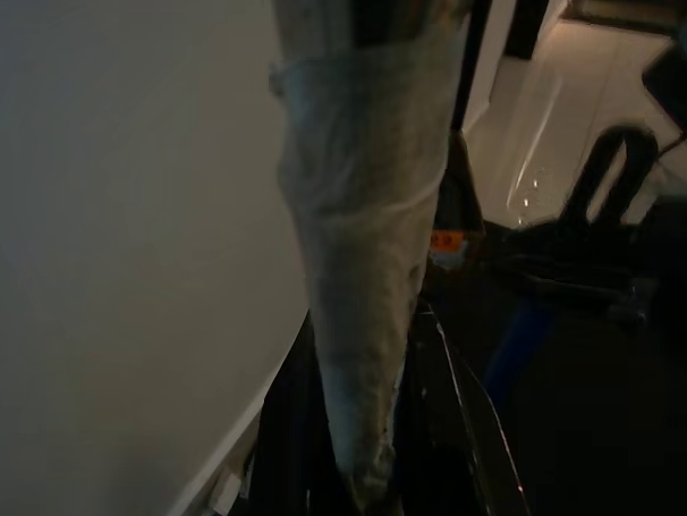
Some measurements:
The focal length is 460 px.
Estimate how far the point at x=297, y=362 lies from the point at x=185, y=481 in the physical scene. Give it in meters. Roughly 0.711 m in a straight line.
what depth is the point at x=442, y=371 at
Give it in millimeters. About 73 mm from the camera.
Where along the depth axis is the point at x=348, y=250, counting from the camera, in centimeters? Somewhere near 5.7 cm.
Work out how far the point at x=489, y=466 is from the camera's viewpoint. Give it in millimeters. Around 63 mm.
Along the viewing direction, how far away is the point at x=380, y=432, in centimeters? Somewhere near 6.3 cm.
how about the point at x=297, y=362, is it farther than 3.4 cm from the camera yes
